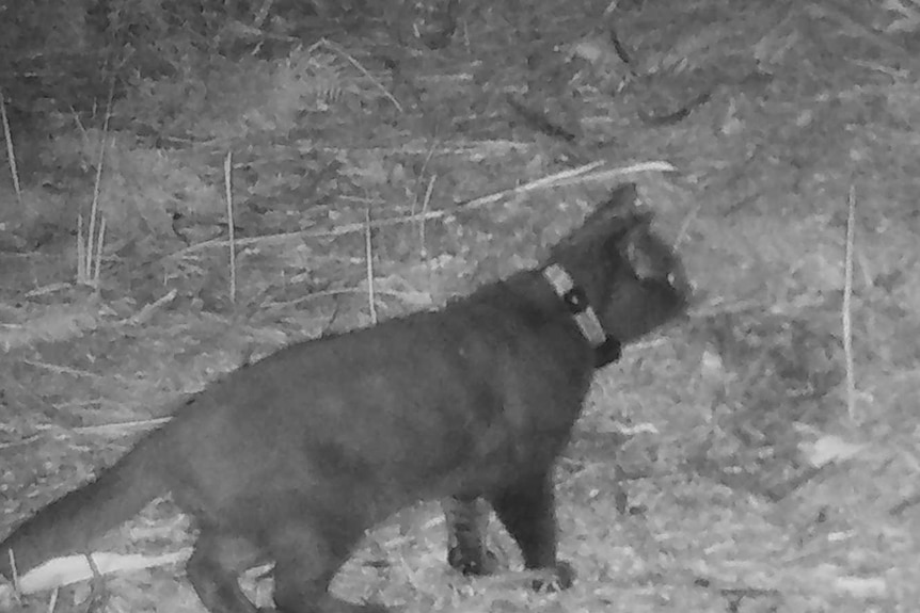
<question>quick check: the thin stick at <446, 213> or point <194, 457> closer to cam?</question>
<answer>Between the thin stick at <446, 213> and point <194, 457>, the one closer to the camera is point <194, 457>.</answer>
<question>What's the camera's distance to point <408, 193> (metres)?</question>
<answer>Seen from the camera, point <408, 193> lies at a depth of 1.68 metres.</answer>
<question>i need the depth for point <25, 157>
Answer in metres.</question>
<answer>Point <25, 157> lies at roughly 1.73 metres from the camera.</answer>
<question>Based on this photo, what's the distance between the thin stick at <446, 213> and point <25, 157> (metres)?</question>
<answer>The distance from the thin stick at <446, 213> to point <25, 157> is 0.44 metres.</answer>
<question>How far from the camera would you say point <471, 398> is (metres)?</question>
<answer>Point <471, 398> is at a depth of 1.41 metres.</answer>
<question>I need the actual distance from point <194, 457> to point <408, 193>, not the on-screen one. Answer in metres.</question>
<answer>A straight line from point <194, 457> to point <408, 193> would be 0.41 metres long.</answer>
